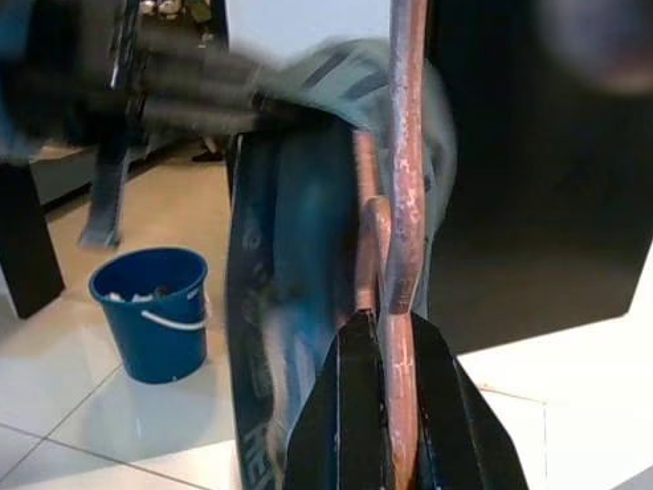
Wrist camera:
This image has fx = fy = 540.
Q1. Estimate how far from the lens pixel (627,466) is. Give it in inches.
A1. I'd say 40.9 in.

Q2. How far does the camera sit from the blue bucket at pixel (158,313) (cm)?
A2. I'd estimate 118.5 cm.

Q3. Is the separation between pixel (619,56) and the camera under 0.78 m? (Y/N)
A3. N

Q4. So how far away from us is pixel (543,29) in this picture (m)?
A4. Looks like 0.970 m.

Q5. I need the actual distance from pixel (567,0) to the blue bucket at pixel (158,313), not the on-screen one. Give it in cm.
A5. 102.7 cm or so.

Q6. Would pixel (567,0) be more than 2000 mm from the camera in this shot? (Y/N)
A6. N

